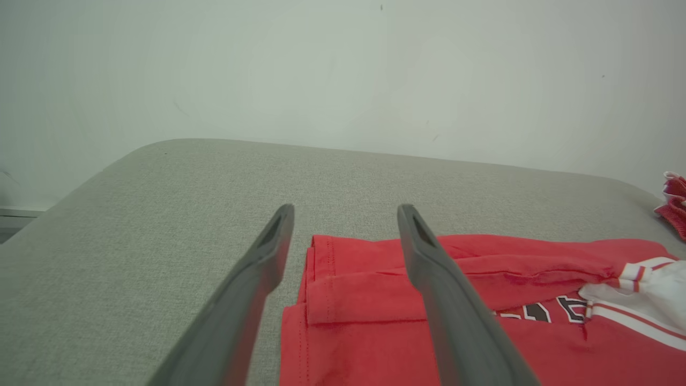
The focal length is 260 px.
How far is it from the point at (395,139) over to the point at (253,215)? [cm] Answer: roughly 42.0 cm
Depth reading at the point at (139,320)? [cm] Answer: roughly 18.6 cm
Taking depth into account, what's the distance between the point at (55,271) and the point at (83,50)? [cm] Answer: roughly 48.5 cm
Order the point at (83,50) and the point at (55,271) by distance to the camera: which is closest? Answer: the point at (55,271)
